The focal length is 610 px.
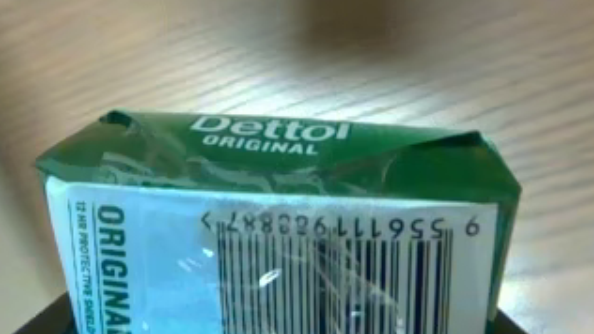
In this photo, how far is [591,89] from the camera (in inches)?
7.06

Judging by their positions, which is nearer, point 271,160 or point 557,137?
point 271,160

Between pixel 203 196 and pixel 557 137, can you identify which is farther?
pixel 557 137

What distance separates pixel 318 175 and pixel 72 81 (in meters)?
0.153

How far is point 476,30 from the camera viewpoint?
0.579 feet

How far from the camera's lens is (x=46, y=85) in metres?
0.200

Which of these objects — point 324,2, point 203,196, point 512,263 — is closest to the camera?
point 203,196

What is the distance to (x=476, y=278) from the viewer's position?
0.222ft

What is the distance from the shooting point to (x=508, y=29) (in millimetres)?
175

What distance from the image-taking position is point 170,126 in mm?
80

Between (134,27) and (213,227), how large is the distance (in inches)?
5.41

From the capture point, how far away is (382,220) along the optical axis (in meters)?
0.066

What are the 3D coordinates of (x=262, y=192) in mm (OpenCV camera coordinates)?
(-4, 3, 67)

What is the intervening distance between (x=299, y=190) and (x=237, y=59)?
128 mm

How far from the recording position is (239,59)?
18.8cm

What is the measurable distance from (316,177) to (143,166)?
20 mm

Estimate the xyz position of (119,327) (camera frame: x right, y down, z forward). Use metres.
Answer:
(-0.021, 0.019, 0.074)

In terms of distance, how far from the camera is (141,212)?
68mm

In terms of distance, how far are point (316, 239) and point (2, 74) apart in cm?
17.2

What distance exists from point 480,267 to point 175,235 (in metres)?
0.033

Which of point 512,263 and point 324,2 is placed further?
point 512,263

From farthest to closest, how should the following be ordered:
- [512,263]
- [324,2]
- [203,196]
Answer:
[512,263] > [324,2] > [203,196]

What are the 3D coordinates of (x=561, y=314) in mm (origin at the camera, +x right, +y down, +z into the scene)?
(87, 48, 210)
